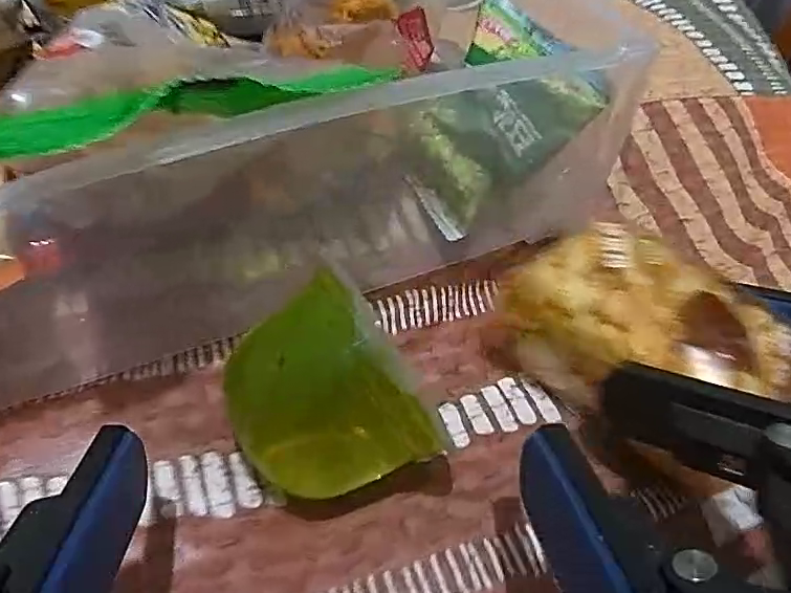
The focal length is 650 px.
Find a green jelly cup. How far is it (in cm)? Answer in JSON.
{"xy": [326, 399], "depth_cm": 12.6}
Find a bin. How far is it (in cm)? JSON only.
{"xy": [232, 163], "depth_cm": 11.7}
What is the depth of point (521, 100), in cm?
13.9
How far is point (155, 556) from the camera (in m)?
0.130
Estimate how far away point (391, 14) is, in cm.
17.9
